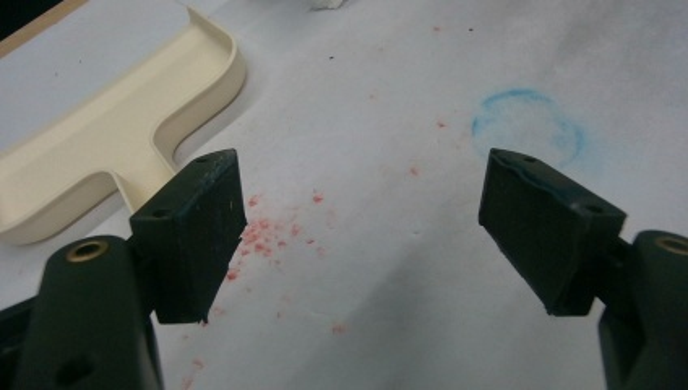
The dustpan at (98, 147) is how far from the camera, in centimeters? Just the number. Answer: 22.0
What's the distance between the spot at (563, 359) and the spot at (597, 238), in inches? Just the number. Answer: 2.5
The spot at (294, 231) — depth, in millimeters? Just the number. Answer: 158
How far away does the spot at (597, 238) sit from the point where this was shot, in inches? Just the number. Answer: 2.8
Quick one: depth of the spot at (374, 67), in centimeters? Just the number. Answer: 20.1
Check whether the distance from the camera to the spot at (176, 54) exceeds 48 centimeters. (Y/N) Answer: N
